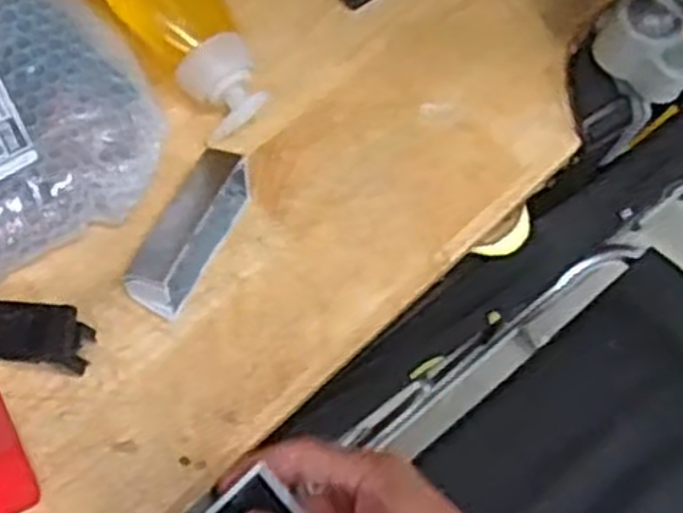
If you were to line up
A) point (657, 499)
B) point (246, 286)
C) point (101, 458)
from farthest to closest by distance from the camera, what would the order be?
point (657, 499) > point (246, 286) > point (101, 458)

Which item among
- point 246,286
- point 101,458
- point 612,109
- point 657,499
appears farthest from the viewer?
point 657,499

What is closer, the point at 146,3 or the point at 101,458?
the point at 101,458

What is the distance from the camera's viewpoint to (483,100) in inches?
26.49

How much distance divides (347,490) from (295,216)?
23.0 centimetres

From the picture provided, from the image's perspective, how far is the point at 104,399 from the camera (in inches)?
22.08

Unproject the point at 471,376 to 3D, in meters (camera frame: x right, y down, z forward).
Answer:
(0.145, 0.138, 1.145)

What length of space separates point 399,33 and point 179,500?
14.03 inches

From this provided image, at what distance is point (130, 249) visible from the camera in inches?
23.85

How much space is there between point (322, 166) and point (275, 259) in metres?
0.071

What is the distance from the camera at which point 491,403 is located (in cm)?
115.3

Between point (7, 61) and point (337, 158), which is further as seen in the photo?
point (337, 158)

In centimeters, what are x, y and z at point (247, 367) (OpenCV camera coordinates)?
(-5.7, 6.7, 58.0)

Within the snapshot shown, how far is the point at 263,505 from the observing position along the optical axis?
1.458 feet

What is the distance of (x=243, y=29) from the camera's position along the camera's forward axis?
67.0 cm

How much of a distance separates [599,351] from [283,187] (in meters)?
0.595

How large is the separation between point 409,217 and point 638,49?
0.172 metres

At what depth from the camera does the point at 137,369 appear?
570 millimetres

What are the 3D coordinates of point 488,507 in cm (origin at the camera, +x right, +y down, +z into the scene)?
(16.6, 29.1, 115.8)

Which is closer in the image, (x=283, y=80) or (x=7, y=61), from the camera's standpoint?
(x=7, y=61)

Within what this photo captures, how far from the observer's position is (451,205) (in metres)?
0.649

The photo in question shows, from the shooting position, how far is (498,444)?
1155 mm

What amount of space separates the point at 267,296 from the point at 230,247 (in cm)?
3.9
